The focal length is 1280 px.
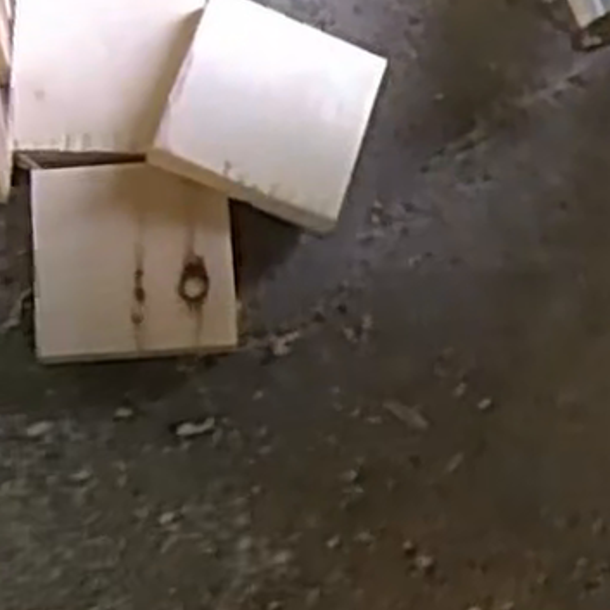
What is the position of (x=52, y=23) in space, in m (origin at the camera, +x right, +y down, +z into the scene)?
(-0.097, -0.109, 0.487)

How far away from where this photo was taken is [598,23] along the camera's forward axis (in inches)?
18.81

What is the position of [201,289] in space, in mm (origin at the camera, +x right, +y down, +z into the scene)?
(-38, -6, 473)

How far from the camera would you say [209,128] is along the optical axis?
0.469m

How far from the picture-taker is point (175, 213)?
18.73 inches

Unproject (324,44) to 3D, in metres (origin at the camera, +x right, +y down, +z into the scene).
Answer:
(0.007, -0.100, 0.493)

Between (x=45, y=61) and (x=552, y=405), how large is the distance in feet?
0.759

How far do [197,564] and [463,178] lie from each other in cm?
17.9

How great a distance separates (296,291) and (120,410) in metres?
0.081

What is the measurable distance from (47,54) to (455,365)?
195 mm

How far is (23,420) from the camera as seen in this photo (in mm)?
473

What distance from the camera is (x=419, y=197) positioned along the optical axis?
50.1 centimetres

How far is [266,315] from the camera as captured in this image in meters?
0.488

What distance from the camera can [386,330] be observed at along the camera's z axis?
49.0cm

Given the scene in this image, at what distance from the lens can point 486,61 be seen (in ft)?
1.699

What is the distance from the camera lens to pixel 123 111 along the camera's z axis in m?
0.485

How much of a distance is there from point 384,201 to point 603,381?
0.107 meters
